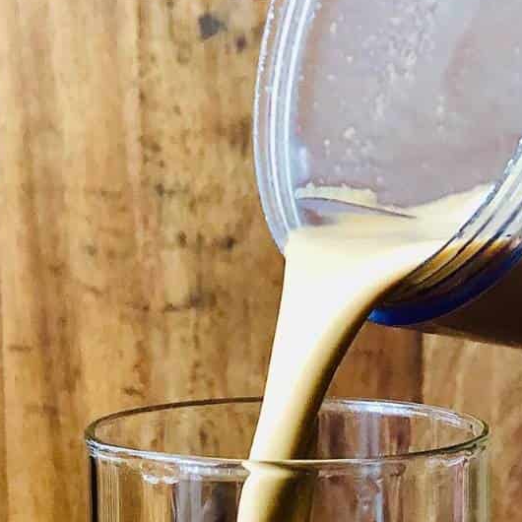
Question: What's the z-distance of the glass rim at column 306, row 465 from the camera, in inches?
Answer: 15.3 in from the camera.

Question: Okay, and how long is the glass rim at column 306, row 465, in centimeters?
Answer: 7.5 cm, roughly.

